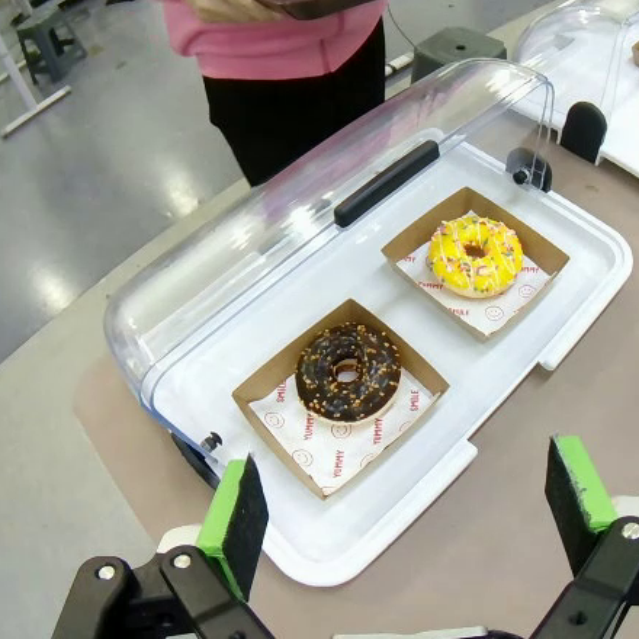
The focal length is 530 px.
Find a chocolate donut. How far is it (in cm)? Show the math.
Position in the image: (350, 347)
Opposite edges: (296, 372), (400, 372)
Span in the image = 400 - 296 = 104 px
Real span ~ 9.1 cm
Distance from the camera = focal length * real span / span in the image = 530 * 9.1 / 104 = 46.4 cm
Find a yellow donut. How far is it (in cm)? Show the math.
Position in the image: (475, 253)
Opposite edges: (431, 246), (521, 268)
Span in the image = sqrt((521 - 431)**2 + (268 - 246)**2) = 93 px
Real span ~ 9.2 cm
Distance from the camera = focal length * real span / span in the image = 530 * 9.2 / 93 = 52.4 cm
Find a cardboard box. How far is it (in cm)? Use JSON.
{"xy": [466, 199], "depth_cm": 56.2}
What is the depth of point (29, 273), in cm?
173.8
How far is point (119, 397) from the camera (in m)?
0.489
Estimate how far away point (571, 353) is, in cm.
48.4
